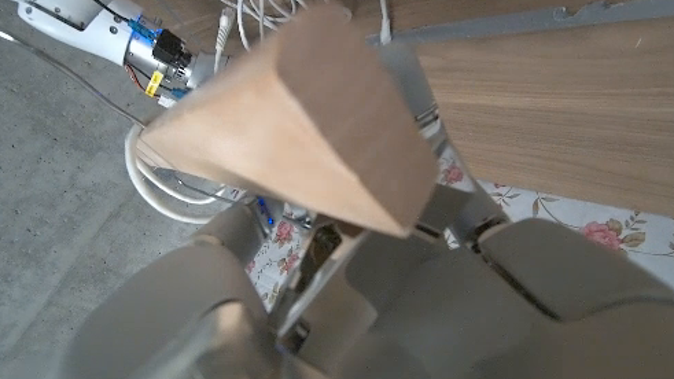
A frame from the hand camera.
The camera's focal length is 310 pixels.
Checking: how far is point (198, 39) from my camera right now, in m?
0.641 m
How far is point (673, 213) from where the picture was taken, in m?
0.361 m
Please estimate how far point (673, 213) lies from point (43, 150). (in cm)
110.4 cm
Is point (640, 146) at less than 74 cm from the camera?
yes
